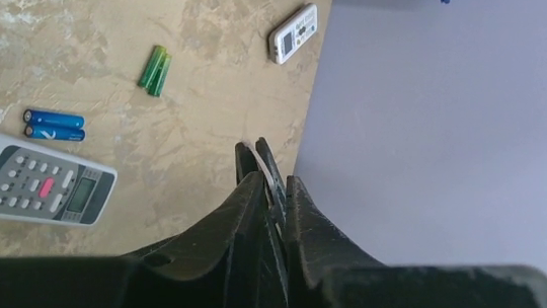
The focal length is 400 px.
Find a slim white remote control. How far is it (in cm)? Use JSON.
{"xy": [18, 180], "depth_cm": 26.6}
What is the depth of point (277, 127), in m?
0.662
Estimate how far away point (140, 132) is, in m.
0.382
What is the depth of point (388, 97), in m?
0.750
